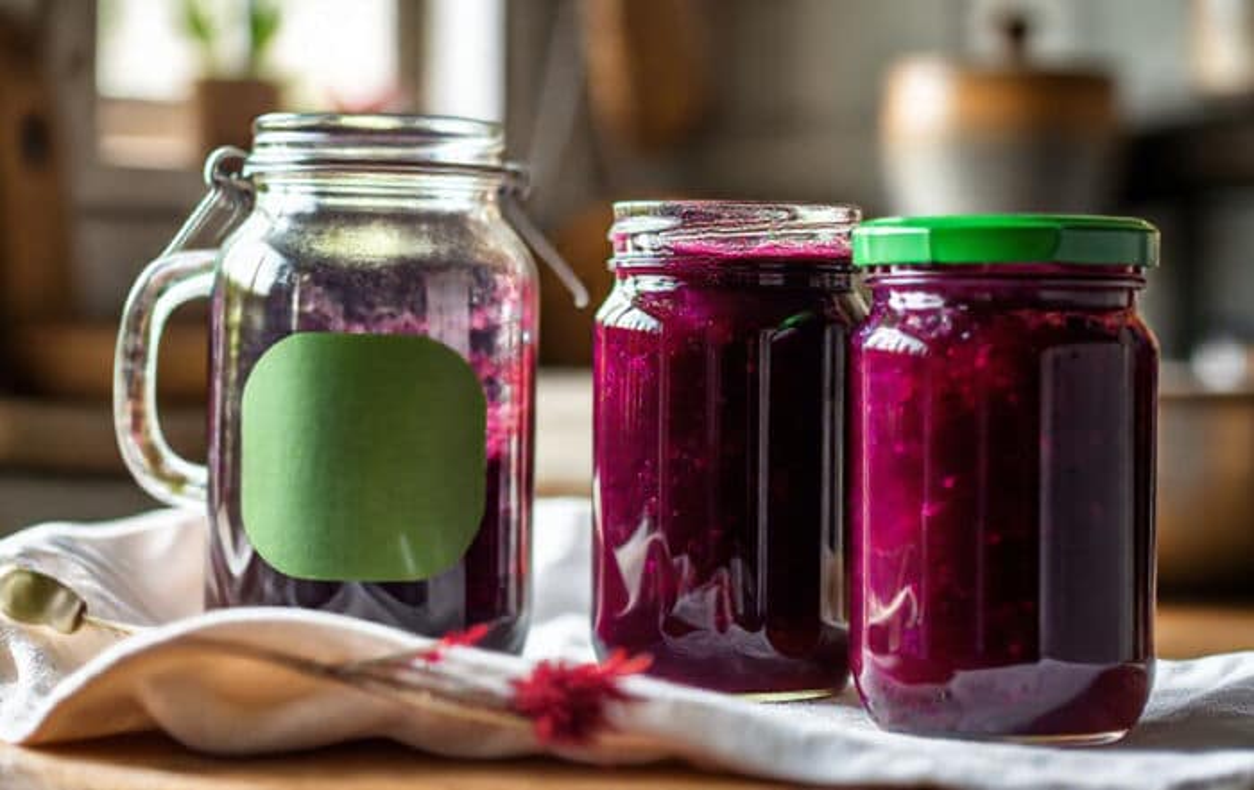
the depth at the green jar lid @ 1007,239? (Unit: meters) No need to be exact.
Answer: About 0.64m from the camera.
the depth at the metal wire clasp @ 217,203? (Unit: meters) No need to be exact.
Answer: About 0.78m from the camera.
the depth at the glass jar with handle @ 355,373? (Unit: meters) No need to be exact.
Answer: About 0.71m from the camera.
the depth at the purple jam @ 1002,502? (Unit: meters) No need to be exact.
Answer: About 0.64m from the camera.
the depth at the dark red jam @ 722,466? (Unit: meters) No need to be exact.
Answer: About 0.70m from the camera.
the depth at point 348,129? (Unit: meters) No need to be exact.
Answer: About 0.74m from the camera.
